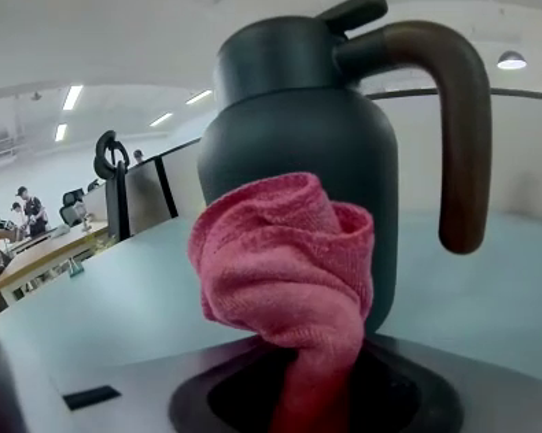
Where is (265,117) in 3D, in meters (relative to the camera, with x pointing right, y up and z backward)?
(-0.004, 0.044, -0.088)

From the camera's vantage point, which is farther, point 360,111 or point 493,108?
point 493,108

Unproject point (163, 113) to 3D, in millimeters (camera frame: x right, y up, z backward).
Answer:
(-3160, 2928, -5585)

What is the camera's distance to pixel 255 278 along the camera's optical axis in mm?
89

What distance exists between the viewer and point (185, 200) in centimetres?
79.3

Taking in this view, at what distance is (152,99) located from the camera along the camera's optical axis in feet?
15.403

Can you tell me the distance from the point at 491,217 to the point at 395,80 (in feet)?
20.496

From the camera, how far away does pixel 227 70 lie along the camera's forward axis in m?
0.104

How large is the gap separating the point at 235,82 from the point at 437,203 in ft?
1.391

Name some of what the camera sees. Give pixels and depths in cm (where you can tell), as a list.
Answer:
- cloth (292, 280)
- kettle (295, 163): 9.1 cm

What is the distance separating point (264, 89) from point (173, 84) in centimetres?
338.2

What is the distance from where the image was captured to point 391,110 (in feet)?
1.073

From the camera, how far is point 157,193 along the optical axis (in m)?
0.879

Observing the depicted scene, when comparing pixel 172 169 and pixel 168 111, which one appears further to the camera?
pixel 168 111

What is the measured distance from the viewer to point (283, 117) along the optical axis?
85 mm

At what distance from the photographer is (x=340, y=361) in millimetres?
72

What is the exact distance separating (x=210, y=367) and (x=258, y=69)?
13.2cm

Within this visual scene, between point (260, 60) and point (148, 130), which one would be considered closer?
point (260, 60)
